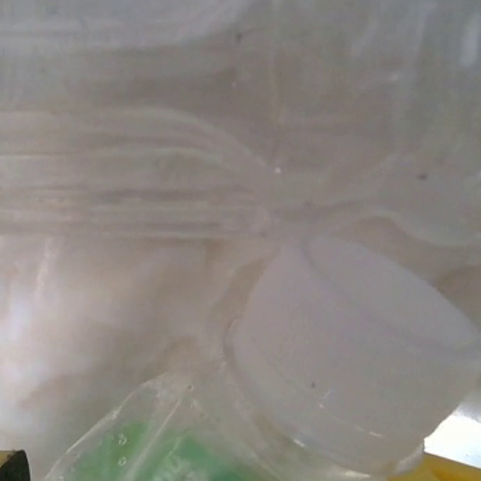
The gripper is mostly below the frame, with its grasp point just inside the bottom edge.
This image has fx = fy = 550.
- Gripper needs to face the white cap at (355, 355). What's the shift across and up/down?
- 2.6 cm to the right, then 2.0 cm up
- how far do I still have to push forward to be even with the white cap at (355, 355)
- About 0.8 cm
